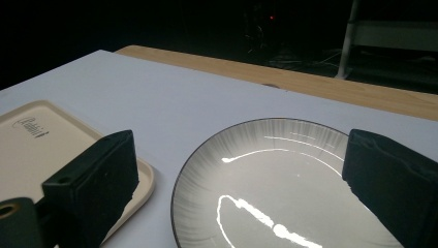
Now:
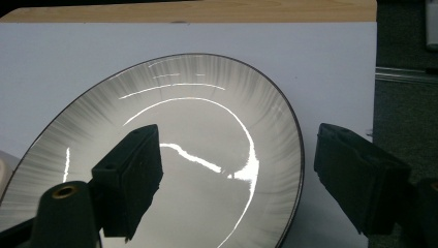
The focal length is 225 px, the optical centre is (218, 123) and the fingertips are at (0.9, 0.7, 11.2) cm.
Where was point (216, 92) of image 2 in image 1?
[323, 153]
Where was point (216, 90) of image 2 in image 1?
[323, 152]
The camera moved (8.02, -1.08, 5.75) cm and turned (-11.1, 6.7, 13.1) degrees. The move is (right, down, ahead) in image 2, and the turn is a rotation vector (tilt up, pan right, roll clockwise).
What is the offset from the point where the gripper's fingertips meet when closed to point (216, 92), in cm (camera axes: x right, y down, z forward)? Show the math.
In image 1: (323, 153)
Lens distortion: small
With the camera's turn undone = (323, 153) rotated by (11.1, -6.7, -13.1) degrees = (292, 89)
Shift in x = 292 - 216 = 76 px
Pixels from centre = 292 - 218 = 74 px
Depth = (focal length * move right - pixels from centre * move ahead) / shift = (225 * 8.02 - 74 * 5.75) / 76 = (1804.5 - 425.5) / 76 = 1379 / 76 = 18.1 cm
Right of the camera = (x - centre x) * depth / focal length = (216 - 218) * 18.1 / 225 = -0.2 cm
Down from the camera = (y - centre y) * depth / focal length = (92 - 123) * 18.1 / 225 = -2.5 cm
From the fingertips = (right, down, depth) - fingertips = (-0.2, -2.5, 18.1) - (0.9, 0.7, 11.2) = (-1.1, -3.2, 6.9) cm
Would closing now pinch that exact spot? no
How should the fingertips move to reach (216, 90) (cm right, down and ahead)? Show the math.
In image 1: (323, 152)
Lens distortion: small
With the camera's turn undone = (323, 152) rotated by (11.1, -6.7, -13.1) degrees = (292, 88)
Shift in x = 292 - 216 = 76 px
Pixels from centre = 292 - 218 = 74 px
Depth = (focal length * move right - pixels from centre * move ahead) / shift = (225 * 8.02 - 74 * 5.75) / 76 = (1804.5 - 425.5) / 76 = 1379 / 76 = 18.1 cm
Right of the camera = (x - centre x) * depth / focal length = (216 - 218) * 18.1 / 225 = -0.2 cm
Down from the camera = (y - centre y) * depth / focal length = (90 - 123) * 18.1 / 225 = -2.7 cm
From the fingertips = (right, down, depth) - fingertips = (-0.2, -2.7, 18.1) - (0.9, 0.7, 11.2) = (-1.1, -3.4, 6.9) cm
Would closing now pinch that exact spot? no
